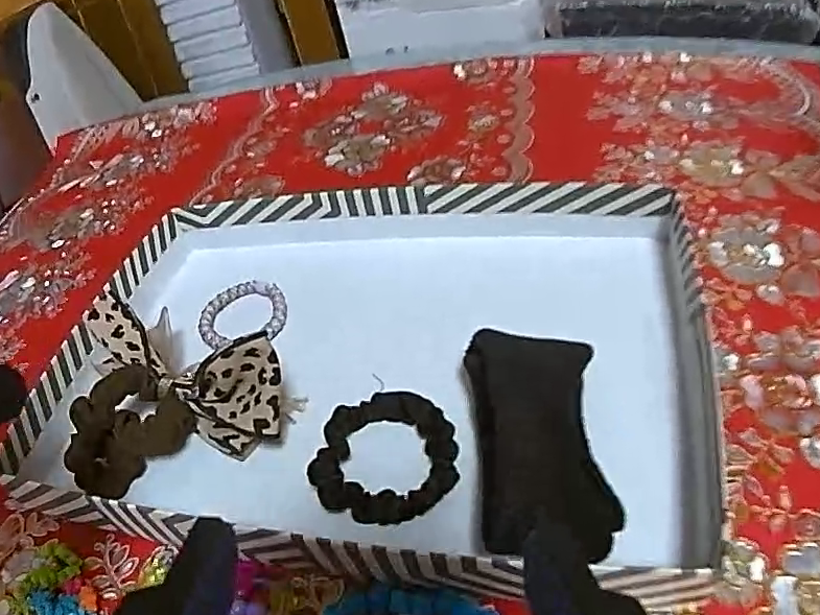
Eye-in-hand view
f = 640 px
Seen from the camera, the brown scrunchie at <110, 448> lies at a depth of 29.4 cm.
The distance from the camera to the black scrunchie at <394, 405> is 28.9 cm.
The black scrunchie at <394, 405> has a width of 6.3 cm.
From the brown scrunchie at <110, 448> to the black scrunchie at <394, 405> it is 14.1 cm.
